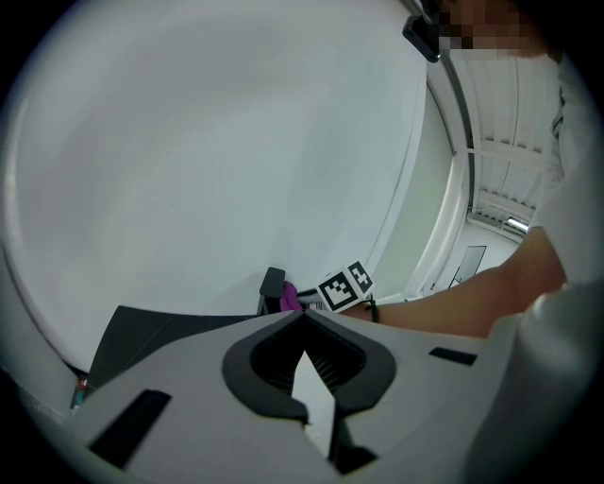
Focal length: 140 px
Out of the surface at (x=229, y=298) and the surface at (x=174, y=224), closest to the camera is the surface at (x=174, y=224).
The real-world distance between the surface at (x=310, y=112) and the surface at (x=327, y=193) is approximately 20 centimeters.
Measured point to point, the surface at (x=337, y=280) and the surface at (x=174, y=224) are 32 centimeters apart.
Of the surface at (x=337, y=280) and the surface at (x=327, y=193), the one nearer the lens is the surface at (x=337, y=280).
